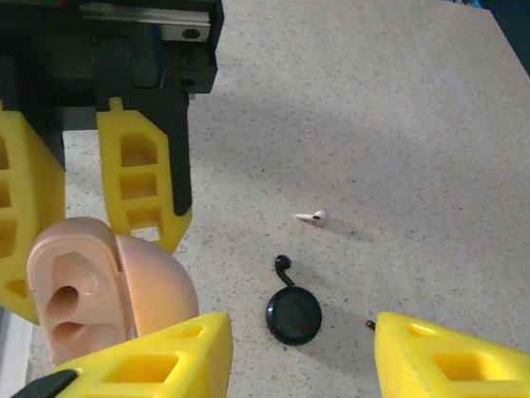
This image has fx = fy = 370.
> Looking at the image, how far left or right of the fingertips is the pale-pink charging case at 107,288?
left by 0.055 metres
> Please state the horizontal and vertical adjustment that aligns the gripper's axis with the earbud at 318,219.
right by 0.018 metres, then down by 0.117 metres
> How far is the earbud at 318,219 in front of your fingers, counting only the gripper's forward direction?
0.255 metres
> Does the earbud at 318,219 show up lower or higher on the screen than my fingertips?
higher
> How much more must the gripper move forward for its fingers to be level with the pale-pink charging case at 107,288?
0.013 metres
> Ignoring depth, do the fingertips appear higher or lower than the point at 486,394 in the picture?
higher
